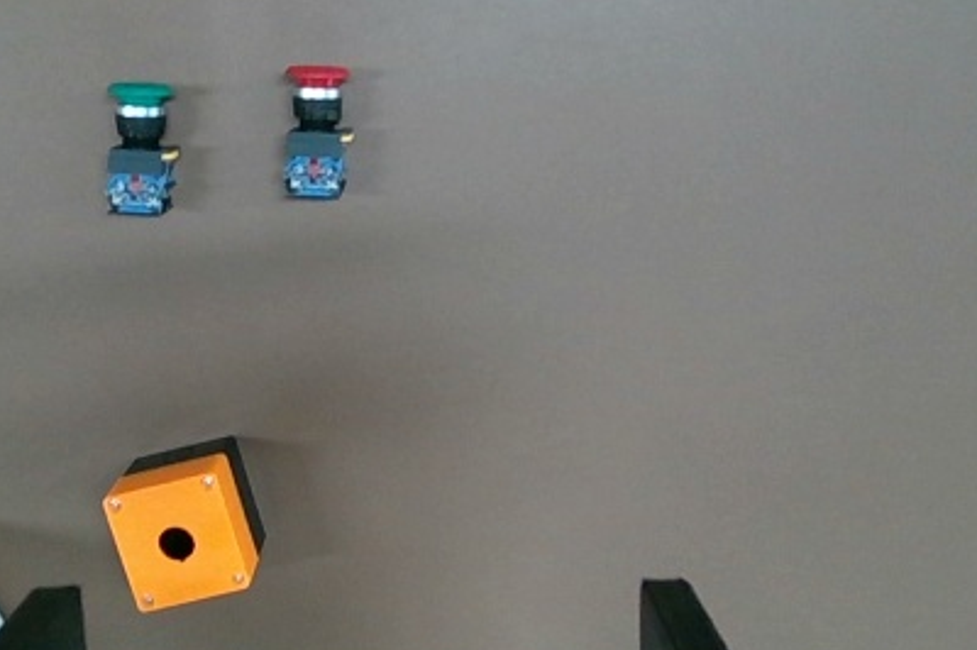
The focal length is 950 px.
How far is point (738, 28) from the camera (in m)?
0.576
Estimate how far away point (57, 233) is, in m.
0.599
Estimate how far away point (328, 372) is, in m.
0.616
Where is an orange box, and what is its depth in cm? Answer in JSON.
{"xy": [184, 519], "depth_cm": 56.8}
